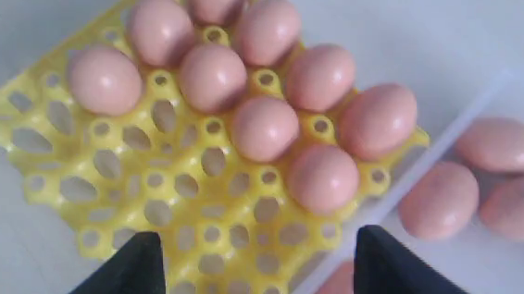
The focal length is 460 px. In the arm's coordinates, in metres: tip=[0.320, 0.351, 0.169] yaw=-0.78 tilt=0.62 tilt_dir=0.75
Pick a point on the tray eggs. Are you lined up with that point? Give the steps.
Tray eggs: pixel (263, 128)
Going straight down, the gripper lands at: (240, 260)
Error right in the picture ≈ 0.011 m
Error up in the picture ≈ 0.074 m
Picture right, in the arm's axes = (cos(yaw), sin(yaw)) = (cos(-0.78), sin(-0.78)) = (0.711, -0.703)
Picture up, in the arm's axes = (-sin(yaw), cos(yaw)) = (0.703, 0.711)
Move = error right · picture right + error up · picture up = 0.011 · (0.711, -0.703) + 0.074 · (0.703, 0.711) = (0.060, 0.045) m
Target = tip + move = (0.320, 0.351) + (0.060, 0.045) = (0.380, 0.396) m
Length of the move = √(0.060² + 0.045²) = 0.075 m
Lined up (within 0.02 m)? 0.075 ≥ 0.02, so no
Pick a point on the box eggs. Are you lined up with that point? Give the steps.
Box eggs: pixel (439, 200)
Going straight down, the gripper lands at: (240, 260)
Error right in the picture ≈ 0.120 m
Error up in the picture ≈ 0.038 m
Picture right, in the arm's axes = (cos(yaw), sin(yaw)) = (cos(-0.78), sin(-0.78)) = (0.711, -0.703)
Picture up, in the arm's axes = (-sin(yaw), cos(yaw)) = (0.703, 0.711)
Move = error right · picture right + error up · picture up = 0.120 · (0.711, -0.703) + 0.038 · (0.703, 0.711) = (0.112, -0.057) m
Target = tip + move = (0.320, 0.351) + (0.112, -0.057) = (0.432, 0.294) m
Length of the move = √(0.112² + (-0.057)²) = 0.126 m
Lined up (within 0.02 m)? 0.126 ≥ 0.02, so no
